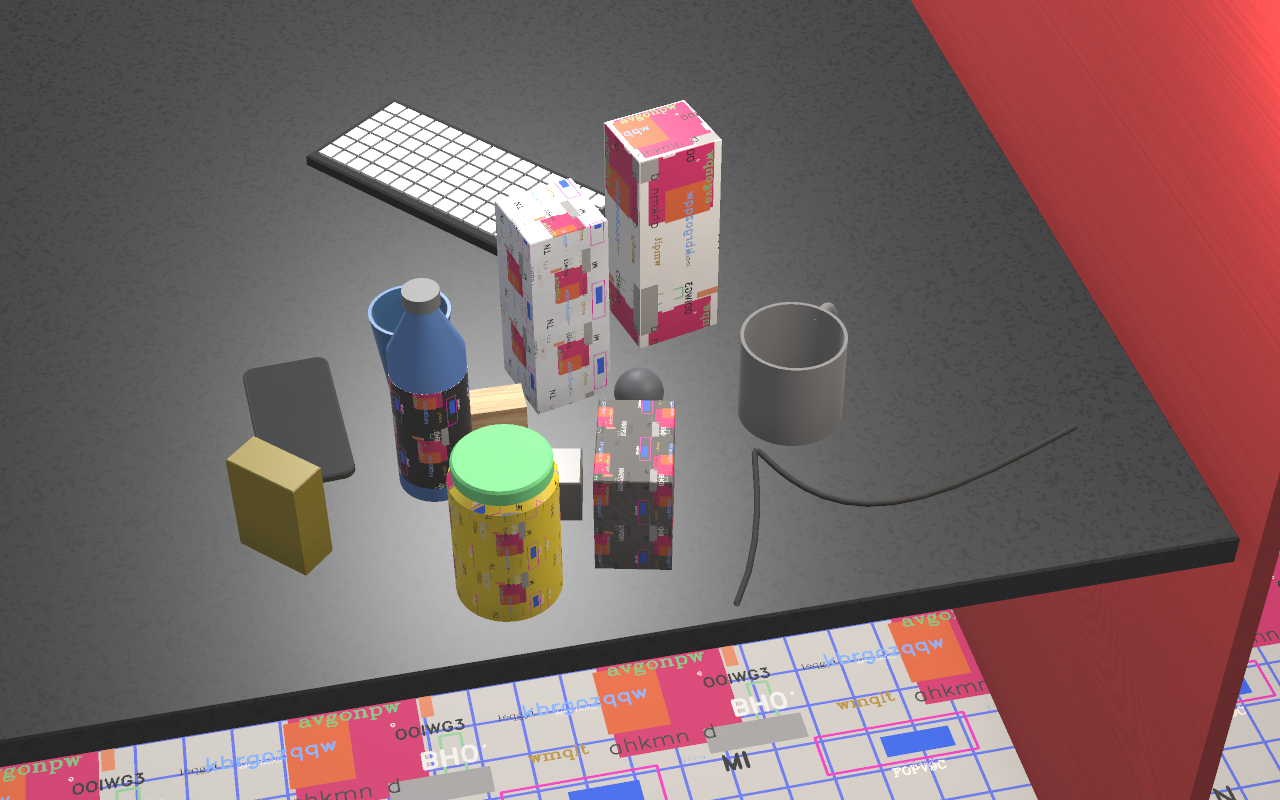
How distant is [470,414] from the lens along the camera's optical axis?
66.79 inches

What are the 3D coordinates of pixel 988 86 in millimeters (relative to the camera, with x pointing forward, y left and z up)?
(2151, -360, 324)

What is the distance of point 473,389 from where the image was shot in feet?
5.990

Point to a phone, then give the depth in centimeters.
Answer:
(300, 414), 178.9 centimeters

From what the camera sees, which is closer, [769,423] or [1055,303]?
[769,423]

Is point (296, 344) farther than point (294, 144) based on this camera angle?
No

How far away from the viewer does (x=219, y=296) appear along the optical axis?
1925 millimetres

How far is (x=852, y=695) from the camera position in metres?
2.441

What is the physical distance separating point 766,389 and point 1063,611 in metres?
0.582

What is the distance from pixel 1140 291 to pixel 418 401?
2.152ft

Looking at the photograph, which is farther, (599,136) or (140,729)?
(599,136)

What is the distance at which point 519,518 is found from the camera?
1540 millimetres

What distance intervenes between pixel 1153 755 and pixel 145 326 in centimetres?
102.2

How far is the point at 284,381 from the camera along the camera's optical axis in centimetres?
182.2

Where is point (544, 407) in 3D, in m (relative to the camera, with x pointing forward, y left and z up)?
(1.798, 0.082, -0.006)

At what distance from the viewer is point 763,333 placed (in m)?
1.791

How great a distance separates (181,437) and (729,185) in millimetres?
605

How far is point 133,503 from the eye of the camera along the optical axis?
1.719 m
